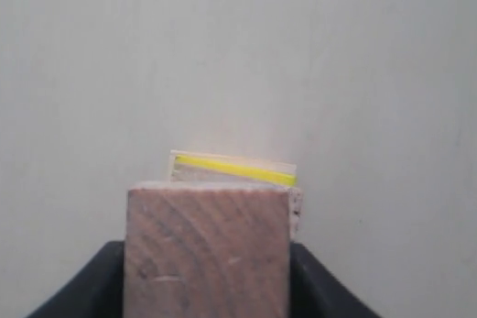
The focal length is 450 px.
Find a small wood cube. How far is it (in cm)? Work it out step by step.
Location: (207, 244)
Opposite edges: (124, 269), (287, 271)
Size in pixels = √((287 − 124)² + (271 − 269)²) = 163 px
Physical size ≈ 3.8 cm
Depth = focal length × physical size / size in pixels = 450 × 3.8 / 163 = 10.5 cm
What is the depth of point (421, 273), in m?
0.35
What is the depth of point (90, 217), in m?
0.36
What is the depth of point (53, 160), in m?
0.37
